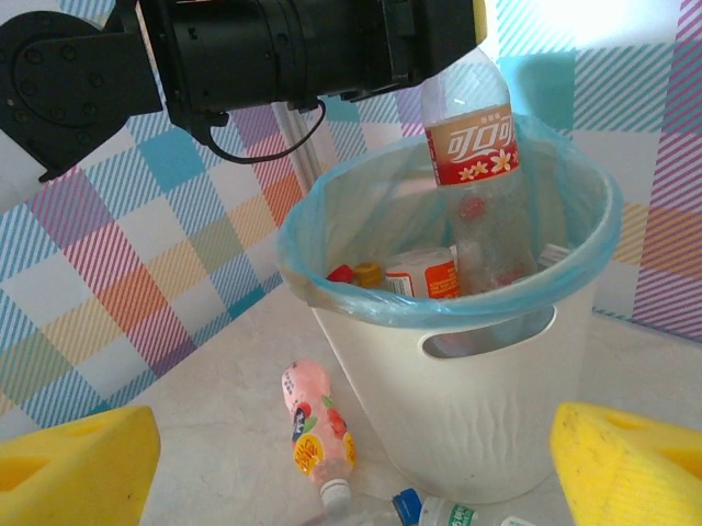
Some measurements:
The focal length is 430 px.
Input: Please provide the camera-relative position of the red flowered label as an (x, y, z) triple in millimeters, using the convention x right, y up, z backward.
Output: 86, 80, -292
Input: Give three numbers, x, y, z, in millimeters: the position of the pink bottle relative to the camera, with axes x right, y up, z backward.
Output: -25, -196, -470
